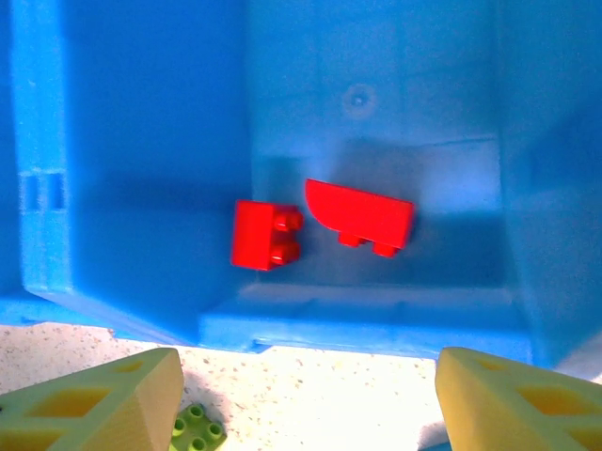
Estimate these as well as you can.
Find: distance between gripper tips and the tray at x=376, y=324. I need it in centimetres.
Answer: Estimated at 5.1 centimetres.
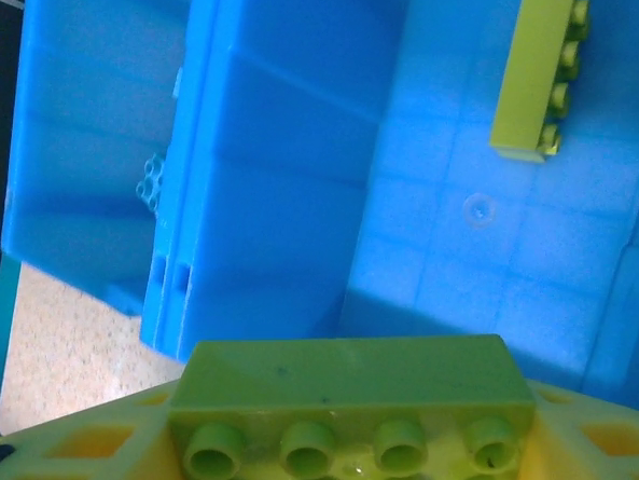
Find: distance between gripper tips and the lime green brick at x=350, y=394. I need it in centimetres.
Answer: Estimated at 2.2 centimetres.
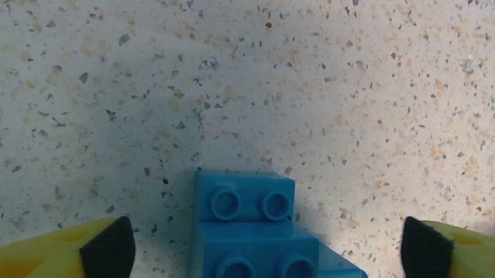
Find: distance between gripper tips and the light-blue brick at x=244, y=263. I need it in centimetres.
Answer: Estimated at 1.1 centimetres.
